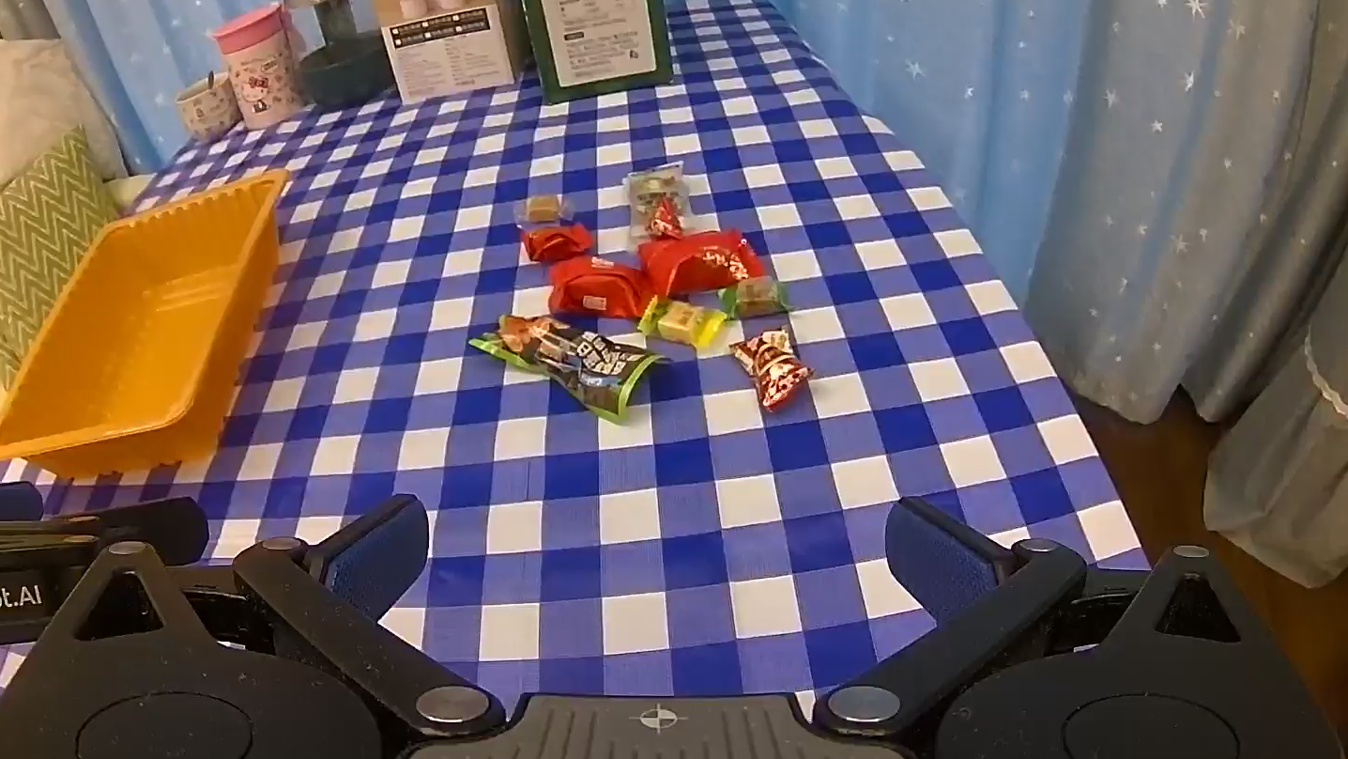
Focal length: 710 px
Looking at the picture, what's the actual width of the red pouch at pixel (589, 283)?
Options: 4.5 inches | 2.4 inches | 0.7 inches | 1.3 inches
1.3 inches
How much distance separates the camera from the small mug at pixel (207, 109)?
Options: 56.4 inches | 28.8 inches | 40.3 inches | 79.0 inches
28.8 inches
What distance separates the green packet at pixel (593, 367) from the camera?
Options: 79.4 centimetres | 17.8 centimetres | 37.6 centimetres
37.6 centimetres
